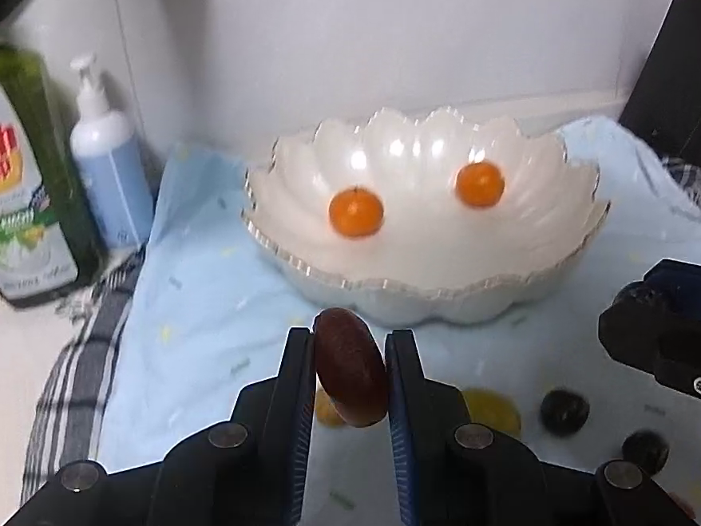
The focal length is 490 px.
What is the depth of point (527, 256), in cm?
36.6
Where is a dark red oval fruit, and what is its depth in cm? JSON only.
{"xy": [350, 379], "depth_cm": 11.1}
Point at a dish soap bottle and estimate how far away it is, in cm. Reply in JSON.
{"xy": [9, 172], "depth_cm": 30.9}
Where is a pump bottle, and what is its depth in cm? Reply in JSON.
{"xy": [112, 172], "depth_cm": 37.8}
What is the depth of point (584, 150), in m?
0.514
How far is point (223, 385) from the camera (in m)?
0.291
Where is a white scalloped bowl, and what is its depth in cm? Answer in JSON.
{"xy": [564, 267], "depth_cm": 28.1}
